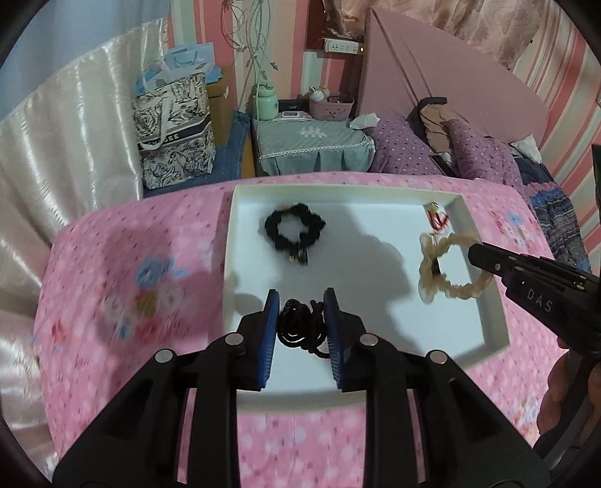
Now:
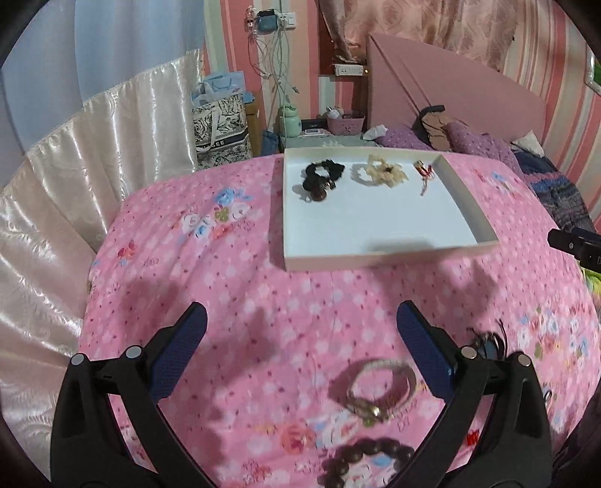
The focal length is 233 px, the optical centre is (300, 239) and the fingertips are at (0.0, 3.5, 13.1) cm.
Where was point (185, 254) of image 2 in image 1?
[112, 362]
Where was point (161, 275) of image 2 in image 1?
[96, 383]
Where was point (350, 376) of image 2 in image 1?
out of view
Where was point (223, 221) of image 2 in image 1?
[149, 316]
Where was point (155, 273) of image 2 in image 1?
[90, 377]
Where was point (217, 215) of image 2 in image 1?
[140, 306]
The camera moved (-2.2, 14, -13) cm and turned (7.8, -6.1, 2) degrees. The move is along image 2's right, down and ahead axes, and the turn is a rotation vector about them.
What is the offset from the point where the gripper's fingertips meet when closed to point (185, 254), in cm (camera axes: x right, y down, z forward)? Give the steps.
Same point in image 1: (112, 362)
Lens distortion: too large to triangulate
Depth by eye: about 29.2 cm
Right of the camera: about -15.8 cm
Down from the camera: about 2.0 cm
From the fingertips = (right, down, depth) - fingertips = (-15.8, 2.0, 29.2) - (0.0, 3.5, 13.1) = (-15.8, -1.5, 16.1) cm
Would closing now pinch that exact spot? no
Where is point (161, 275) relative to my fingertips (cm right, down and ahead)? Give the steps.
Same point in image 1: (96, 383)
Lens distortion: too large to triangulate
Depth by eye: about 27.3 cm
Right of the camera: about -18.8 cm
Down from the camera: about 4.8 cm
From the fingertips = (right, down, depth) - fingertips = (-18.8, 4.8, 27.3) - (0.0, 3.5, 13.1) = (-18.8, 1.3, 14.2) cm
Would closing now pinch that exact spot? no
